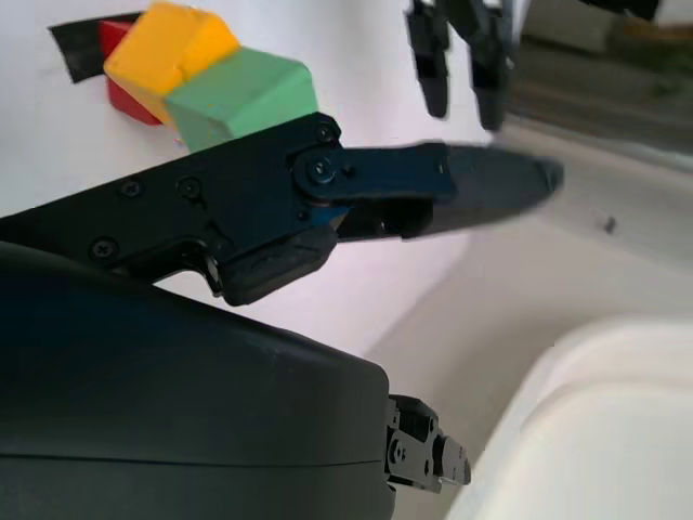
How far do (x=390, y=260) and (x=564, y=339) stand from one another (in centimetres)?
40.1

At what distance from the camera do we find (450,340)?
85.9 centimetres

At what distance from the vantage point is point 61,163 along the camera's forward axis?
0.820ft

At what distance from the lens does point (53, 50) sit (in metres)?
0.23

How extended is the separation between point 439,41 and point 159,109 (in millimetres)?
196

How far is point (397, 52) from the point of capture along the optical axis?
46.4cm

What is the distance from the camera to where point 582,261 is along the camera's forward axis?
1.02 meters

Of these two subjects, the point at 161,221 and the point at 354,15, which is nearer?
the point at 161,221

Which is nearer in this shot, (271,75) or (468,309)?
(271,75)

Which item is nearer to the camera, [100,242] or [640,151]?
[100,242]

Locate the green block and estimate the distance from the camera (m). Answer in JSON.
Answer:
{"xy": [238, 95], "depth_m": 0.175}

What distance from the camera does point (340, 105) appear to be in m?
0.43

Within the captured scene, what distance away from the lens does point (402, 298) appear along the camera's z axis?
76.2cm

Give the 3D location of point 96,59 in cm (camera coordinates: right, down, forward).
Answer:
(-14.9, -11.6, 24.3)

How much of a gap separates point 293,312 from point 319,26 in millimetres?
300

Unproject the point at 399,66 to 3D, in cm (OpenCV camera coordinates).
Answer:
(4.9, -21.9, 47.7)

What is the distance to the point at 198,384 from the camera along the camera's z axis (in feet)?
0.20

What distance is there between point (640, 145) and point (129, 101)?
209.7cm
